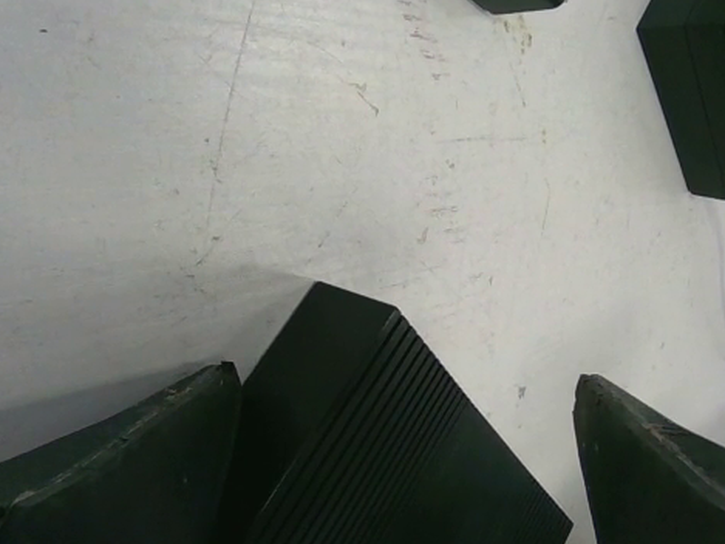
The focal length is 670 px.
In terms of depth, which comes first from the camera: the surface at (x=484, y=88) or the surface at (x=218, y=223)? Answer in a sentence. Of the surface at (x=484, y=88) and the surface at (x=218, y=223), the one in front from the camera's view is the surface at (x=218, y=223).
Determine the distance from the surface at (x=73, y=141) to the surface at (x=108, y=136). Answer in a sentence. The distance from the surface at (x=73, y=141) to the surface at (x=108, y=136) is 0.006 metres.
Can you estimate how far the surface at (x=484, y=88) is from the surface at (x=560, y=249)? Answer in a sentence. The 3D distance between the surface at (x=560, y=249) and the surface at (x=484, y=88) comes to 0.075 metres.
